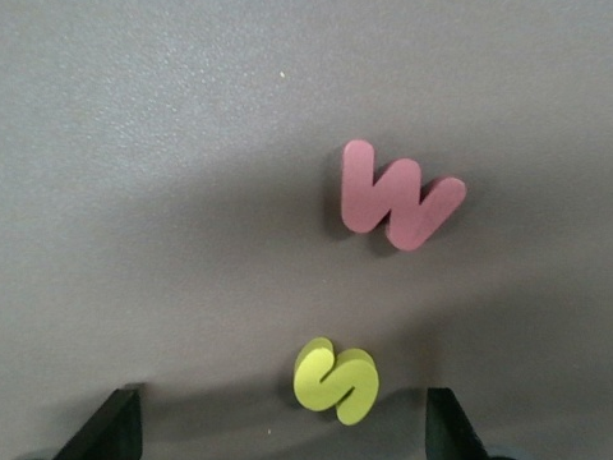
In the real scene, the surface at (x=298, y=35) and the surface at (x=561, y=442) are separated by 15 centimeters, point to point.
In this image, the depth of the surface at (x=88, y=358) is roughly 15 centimeters.
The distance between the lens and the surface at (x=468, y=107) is 14 centimeters.
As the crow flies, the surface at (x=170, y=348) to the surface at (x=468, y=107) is 11 centimeters.
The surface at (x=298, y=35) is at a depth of 14 centimeters.
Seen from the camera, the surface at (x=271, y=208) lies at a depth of 14 centimeters.
